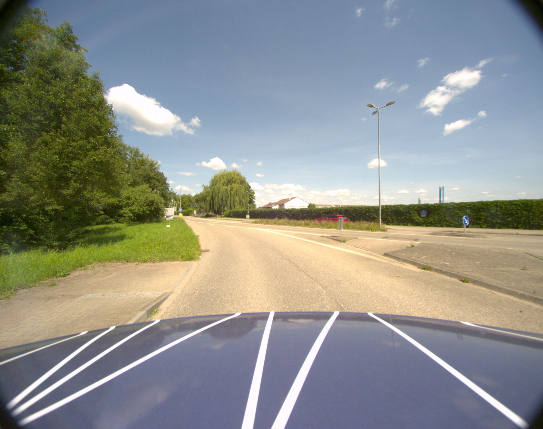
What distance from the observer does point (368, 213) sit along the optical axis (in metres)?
24.2

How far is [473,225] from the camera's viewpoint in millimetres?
17881

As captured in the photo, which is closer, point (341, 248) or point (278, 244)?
point (341, 248)

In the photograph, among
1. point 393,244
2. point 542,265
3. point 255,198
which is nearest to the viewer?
point 542,265

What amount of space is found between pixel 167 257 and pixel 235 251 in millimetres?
2843

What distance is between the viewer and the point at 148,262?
6.35 metres

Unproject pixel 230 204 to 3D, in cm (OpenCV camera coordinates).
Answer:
(-1357, -383, 6223)

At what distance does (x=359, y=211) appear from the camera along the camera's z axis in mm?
24961

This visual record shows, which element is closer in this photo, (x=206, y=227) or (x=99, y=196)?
(x=99, y=196)

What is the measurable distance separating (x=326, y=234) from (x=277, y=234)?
3739mm

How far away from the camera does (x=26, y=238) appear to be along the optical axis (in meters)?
12.0

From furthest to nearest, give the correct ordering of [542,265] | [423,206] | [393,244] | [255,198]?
1. [255,198]
2. [423,206]
3. [393,244]
4. [542,265]

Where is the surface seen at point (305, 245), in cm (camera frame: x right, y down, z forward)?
(176, 155, 1032)

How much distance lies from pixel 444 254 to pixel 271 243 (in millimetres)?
7550

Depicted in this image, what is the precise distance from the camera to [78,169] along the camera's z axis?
28.5 feet

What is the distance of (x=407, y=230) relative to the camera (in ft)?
63.9

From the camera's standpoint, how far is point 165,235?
1337cm

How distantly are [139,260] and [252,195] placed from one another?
72518 mm

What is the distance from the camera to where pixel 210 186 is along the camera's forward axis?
6565 cm

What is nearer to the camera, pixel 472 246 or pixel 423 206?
pixel 472 246

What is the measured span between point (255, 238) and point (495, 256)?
11175 millimetres

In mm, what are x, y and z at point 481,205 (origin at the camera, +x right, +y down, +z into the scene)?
(19130, -1025, 17472)

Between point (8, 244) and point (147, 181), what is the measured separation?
3166cm
